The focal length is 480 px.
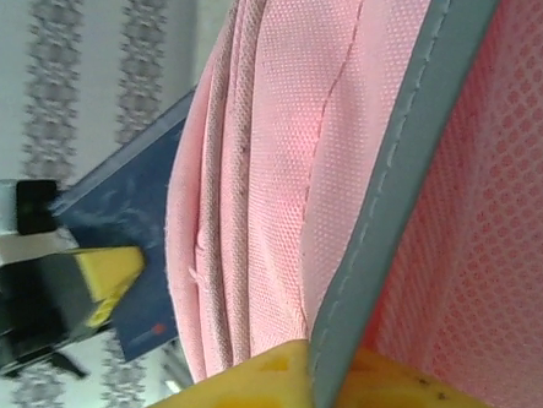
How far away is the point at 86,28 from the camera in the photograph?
78.4cm

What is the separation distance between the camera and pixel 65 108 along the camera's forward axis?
783 millimetres

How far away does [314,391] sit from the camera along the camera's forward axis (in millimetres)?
70

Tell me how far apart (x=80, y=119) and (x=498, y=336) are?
79.7cm

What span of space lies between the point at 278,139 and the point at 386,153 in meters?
0.056

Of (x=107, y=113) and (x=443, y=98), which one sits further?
(x=107, y=113)

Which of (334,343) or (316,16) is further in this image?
(316,16)

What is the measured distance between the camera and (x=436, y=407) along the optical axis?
0.066 meters

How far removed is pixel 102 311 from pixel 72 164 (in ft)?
1.691

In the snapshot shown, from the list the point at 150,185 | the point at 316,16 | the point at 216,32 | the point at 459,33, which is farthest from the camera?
the point at 216,32

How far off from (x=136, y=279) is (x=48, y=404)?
590 mm

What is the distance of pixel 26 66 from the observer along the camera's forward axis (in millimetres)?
749

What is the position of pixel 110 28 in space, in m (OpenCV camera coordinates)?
(-0.262, -0.288, 0.802)

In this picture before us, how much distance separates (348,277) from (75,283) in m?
0.309

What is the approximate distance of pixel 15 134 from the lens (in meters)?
0.752

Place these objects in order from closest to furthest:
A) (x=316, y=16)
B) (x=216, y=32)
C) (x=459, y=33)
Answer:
(x=459, y=33) → (x=316, y=16) → (x=216, y=32)

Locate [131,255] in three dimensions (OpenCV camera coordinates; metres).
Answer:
(-0.095, 0.035, 0.343)

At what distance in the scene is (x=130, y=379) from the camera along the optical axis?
34.76 inches

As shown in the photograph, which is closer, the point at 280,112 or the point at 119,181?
the point at 280,112

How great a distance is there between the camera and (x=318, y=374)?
0.236 ft

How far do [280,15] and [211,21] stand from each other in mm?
693

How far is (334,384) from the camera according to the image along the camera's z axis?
72mm

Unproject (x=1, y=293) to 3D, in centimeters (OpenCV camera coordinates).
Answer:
(-18.0, 6.0, 34.1)
